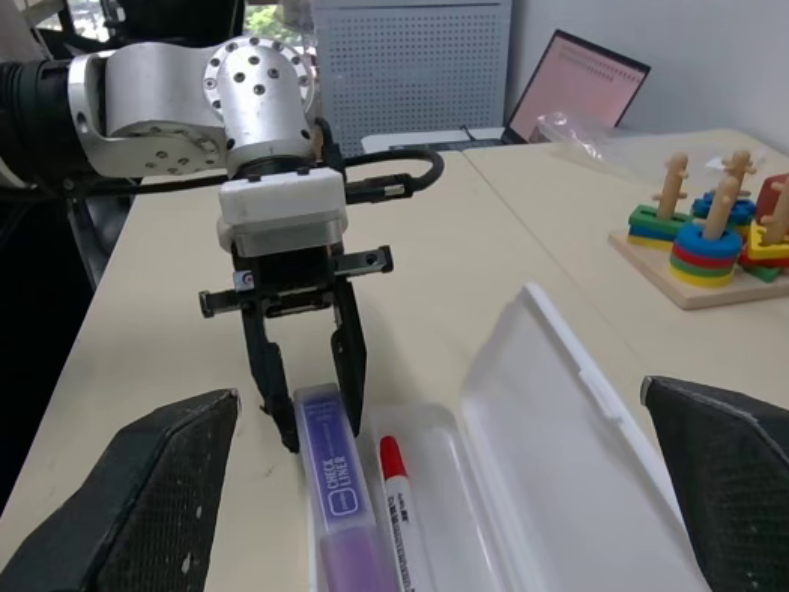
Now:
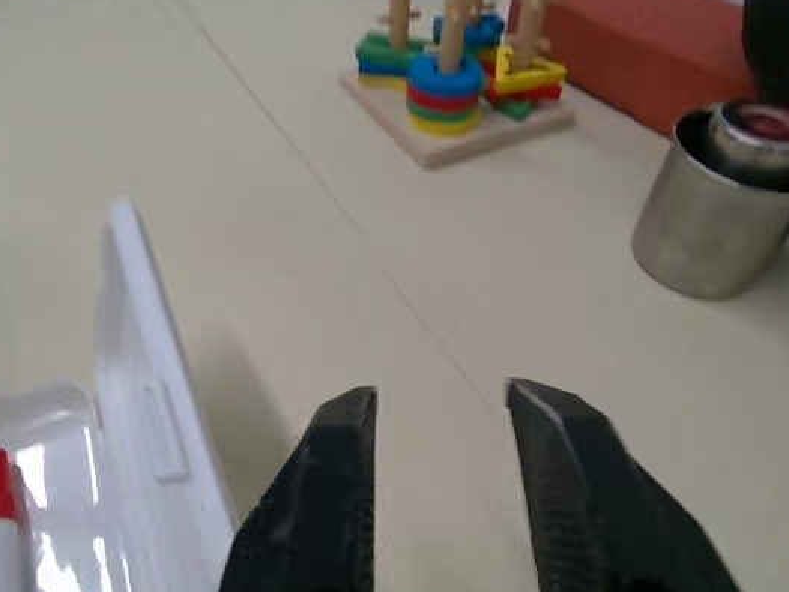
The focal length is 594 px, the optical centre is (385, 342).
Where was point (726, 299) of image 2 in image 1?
out of view
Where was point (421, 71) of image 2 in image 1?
[688, 236]
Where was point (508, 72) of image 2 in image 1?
[761, 245]
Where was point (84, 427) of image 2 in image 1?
[448, 434]
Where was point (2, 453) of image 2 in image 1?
[396, 441]
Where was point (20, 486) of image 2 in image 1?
[406, 467]
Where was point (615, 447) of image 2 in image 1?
on the gripper
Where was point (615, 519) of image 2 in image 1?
on the gripper
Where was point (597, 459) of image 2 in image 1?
on the gripper
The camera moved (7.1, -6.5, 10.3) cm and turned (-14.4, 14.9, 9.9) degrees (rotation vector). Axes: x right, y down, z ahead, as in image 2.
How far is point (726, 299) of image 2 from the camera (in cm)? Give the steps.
Same point in image 1: out of view, so can't triangulate
Estimated depth ≈ 33.6 cm
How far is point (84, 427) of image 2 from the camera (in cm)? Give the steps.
Same point in image 1: (448, 434)
Lens distortion: small
Corrected for the turn = (448, 434) rotated by (14.4, -14.9, -9.9) degrees = (295, 285)
Disparity in x = 295 - 84 = 211 px
Pixels from centre = 295 - 385 = -90 px
Depth = (focal length · move right - pixels from centre · move ahead) / disparity = (594 · 7.1 - (-90) · 10.3) / 211 = (4217.4 - (-927)) / 211 = 5144.4 / 211 = 24.4 cm
